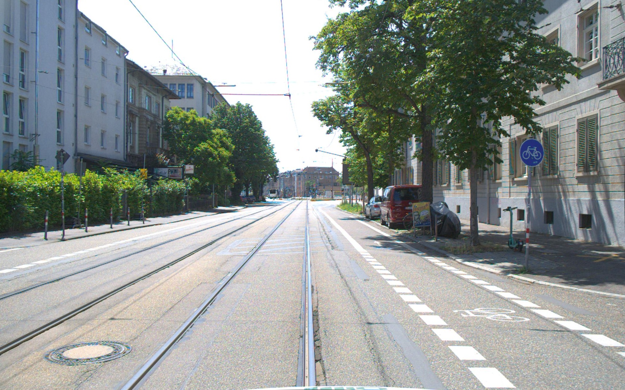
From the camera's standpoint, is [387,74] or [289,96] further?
[289,96]

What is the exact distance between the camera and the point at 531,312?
23.8 feet

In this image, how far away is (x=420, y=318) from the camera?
6602 mm

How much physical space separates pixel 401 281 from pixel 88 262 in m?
7.14

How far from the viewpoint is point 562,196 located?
61.2 ft

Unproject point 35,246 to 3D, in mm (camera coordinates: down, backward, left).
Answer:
(1636, -16612, 8899)

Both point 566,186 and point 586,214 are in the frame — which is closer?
point 586,214

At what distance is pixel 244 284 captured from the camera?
9051mm

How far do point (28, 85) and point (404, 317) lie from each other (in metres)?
32.1

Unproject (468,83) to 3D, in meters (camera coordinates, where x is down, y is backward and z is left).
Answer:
(-2.98, -15.12, -4.34)

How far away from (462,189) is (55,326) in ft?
90.7

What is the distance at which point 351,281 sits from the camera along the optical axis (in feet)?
31.2

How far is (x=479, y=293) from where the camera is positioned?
8625 millimetres

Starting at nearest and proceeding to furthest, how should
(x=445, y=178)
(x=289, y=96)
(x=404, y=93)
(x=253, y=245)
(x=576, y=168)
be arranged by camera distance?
(x=253, y=245), (x=576, y=168), (x=404, y=93), (x=289, y=96), (x=445, y=178)

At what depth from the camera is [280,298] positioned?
25.7 ft

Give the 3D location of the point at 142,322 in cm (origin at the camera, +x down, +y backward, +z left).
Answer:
(148, -625, 208)

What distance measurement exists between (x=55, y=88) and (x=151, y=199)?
30.6 ft

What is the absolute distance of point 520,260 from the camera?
13230 millimetres

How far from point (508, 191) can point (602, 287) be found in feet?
46.1

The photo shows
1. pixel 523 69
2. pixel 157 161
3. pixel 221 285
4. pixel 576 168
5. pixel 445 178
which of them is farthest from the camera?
pixel 157 161

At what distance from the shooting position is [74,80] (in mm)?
37734

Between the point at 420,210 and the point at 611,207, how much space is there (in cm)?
663

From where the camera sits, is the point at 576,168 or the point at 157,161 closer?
the point at 576,168
